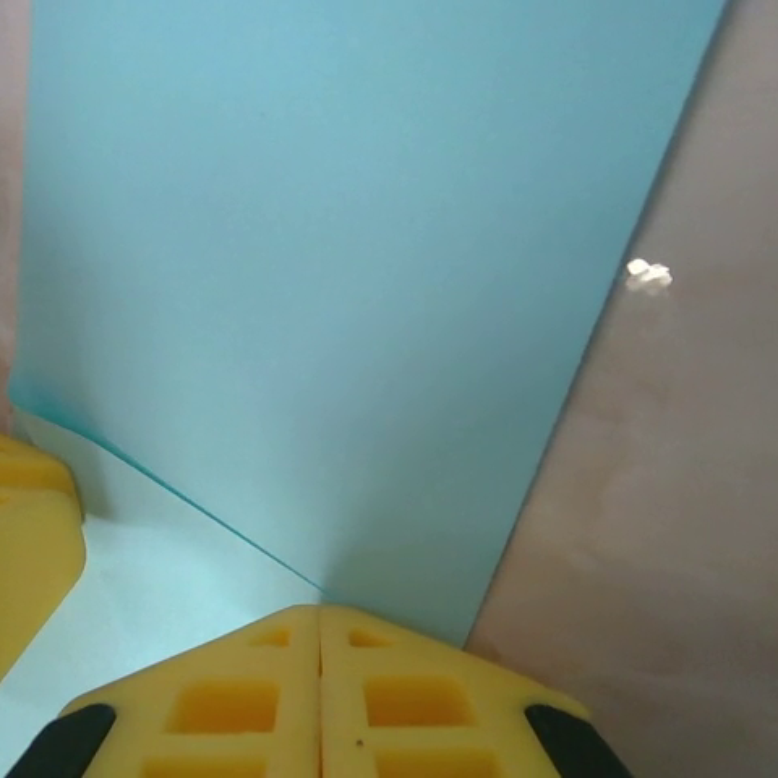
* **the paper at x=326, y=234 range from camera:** 78mm
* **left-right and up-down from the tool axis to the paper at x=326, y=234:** right by 0mm, up by 56mm
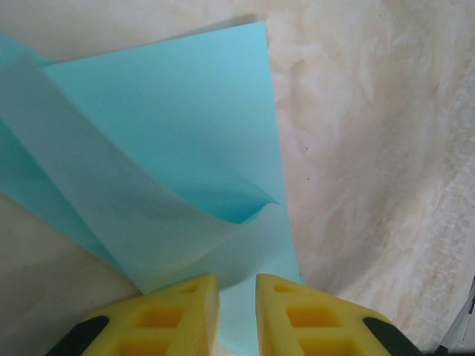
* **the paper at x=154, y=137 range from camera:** 67mm
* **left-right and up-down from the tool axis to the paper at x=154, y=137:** left by 19mm, up by 51mm
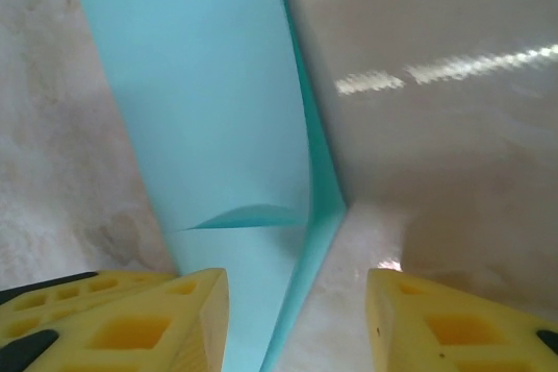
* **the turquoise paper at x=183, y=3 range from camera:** 123mm
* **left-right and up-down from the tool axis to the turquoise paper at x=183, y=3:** left by 34mm, up by 54mm
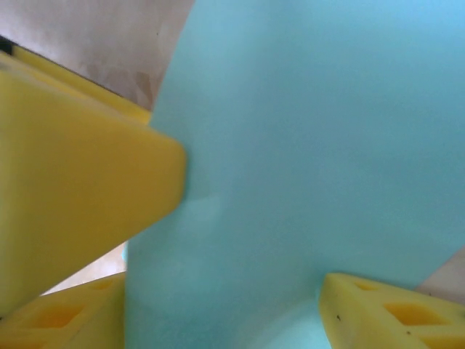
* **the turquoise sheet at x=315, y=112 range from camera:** 92mm
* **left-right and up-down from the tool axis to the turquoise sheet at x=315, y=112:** right by 26mm, up by 51mm
